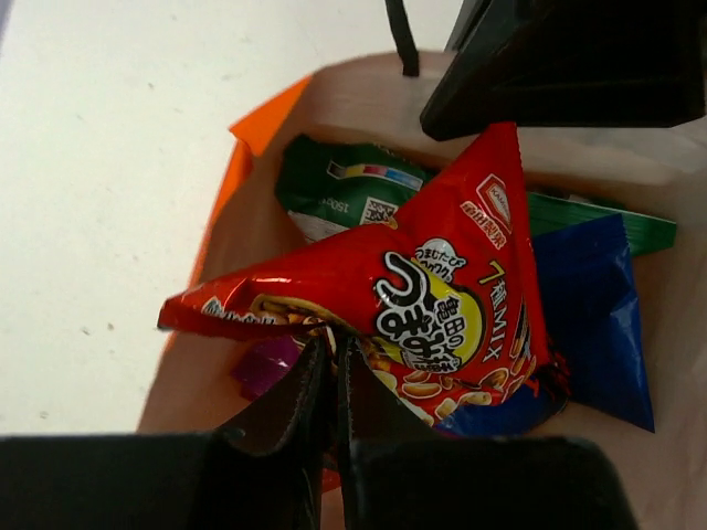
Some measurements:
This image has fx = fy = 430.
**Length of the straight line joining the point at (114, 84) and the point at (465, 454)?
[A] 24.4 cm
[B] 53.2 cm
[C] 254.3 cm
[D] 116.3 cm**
B

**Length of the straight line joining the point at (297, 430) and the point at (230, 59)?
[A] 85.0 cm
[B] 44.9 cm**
B

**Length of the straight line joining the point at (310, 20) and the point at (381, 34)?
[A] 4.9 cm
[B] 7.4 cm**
B

